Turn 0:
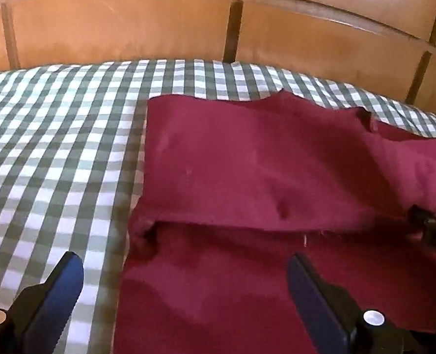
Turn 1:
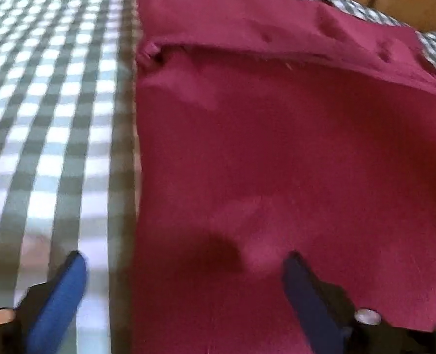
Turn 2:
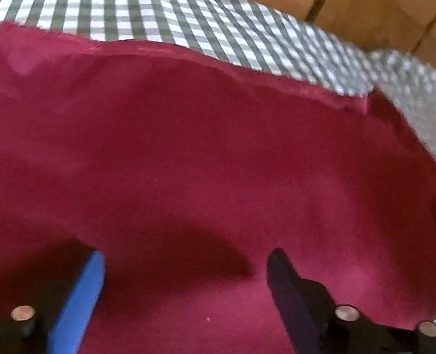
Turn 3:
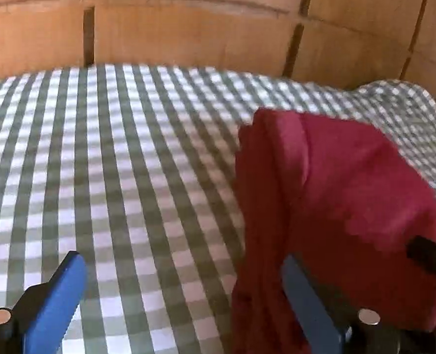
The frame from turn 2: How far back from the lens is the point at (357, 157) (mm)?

216 mm

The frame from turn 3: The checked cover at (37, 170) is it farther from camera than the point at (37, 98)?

nope

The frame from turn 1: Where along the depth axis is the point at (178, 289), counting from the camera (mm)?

115 mm

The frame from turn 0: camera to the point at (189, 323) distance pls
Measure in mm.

159 mm

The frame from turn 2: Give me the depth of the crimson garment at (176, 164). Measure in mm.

147 mm

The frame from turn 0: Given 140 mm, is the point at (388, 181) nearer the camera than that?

nope

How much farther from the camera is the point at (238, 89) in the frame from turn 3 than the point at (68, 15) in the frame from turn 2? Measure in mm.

242 mm

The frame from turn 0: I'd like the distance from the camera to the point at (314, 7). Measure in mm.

411 mm

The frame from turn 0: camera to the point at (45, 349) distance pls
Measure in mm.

66 mm

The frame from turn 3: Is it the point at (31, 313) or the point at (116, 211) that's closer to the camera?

the point at (31, 313)

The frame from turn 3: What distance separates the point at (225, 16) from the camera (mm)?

517 mm

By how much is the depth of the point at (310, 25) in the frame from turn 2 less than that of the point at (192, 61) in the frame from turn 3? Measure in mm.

84 mm

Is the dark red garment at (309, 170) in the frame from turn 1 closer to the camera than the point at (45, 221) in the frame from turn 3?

yep

